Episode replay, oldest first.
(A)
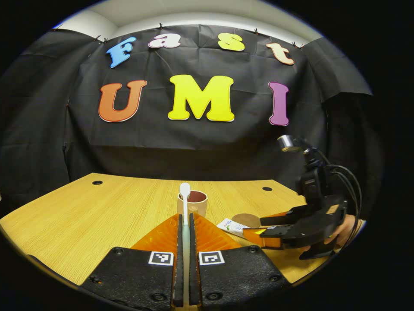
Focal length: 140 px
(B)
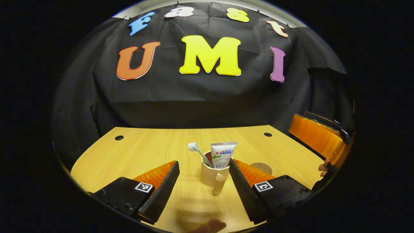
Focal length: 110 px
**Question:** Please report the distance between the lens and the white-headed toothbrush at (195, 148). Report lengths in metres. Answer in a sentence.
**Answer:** The white-headed toothbrush at (195, 148) sits 0.159 m from the camera.

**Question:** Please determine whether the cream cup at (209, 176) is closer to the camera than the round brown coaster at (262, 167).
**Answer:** Yes

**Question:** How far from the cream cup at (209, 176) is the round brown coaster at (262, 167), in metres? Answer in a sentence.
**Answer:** In the real scene, the round brown coaster at (262, 167) and the cream cup at (209, 176) are separated by 0.193 m, point to point.

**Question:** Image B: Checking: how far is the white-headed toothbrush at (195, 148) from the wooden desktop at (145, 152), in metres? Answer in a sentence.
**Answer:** As the crow flies, the white-headed toothbrush at (195, 148) to the wooden desktop at (145, 152) is 0.274 m.

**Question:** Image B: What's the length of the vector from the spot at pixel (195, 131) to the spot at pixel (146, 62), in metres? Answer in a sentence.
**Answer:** The vector from the spot at pixel (195, 131) to the spot at pixel (146, 62) has a length of 0.514 m.

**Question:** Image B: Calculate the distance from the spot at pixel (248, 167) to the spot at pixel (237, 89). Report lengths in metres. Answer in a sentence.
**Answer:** The vector from the spot at pixel (248, 167) to the spot at pixel (237, 89) has a length of 0.488 m.

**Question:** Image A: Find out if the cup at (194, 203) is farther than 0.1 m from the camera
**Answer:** Yes

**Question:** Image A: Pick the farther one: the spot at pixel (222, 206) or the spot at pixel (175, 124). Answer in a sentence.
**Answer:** Of the spot at pixel (222, 206) and the spot at pixel (175, 124), the camera is farther from the spot at pixel (175, 124).

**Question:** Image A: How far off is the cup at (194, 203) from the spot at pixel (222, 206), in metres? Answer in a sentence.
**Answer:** Measured in 3D, the distance from the spot at pixel (222, 206) to the cup at (194, 203) is 0.197 m.

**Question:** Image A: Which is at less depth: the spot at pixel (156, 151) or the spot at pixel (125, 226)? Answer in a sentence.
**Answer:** Between the spot at pixel (156, 151) and the spot at pixel (125, 226), the one more in the foreground is the spot at pixel (125, 226).

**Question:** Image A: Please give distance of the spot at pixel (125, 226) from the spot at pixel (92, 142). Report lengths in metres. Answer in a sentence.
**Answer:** As the crow flies, the spot at pixel (125, 226) to the spot at pixel (92, 142) is 0.588 m.

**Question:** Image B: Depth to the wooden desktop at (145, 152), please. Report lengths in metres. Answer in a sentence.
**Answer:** Along the camera's viewing axis, the wooden desktop at (145, 152) is 0.318 m out.

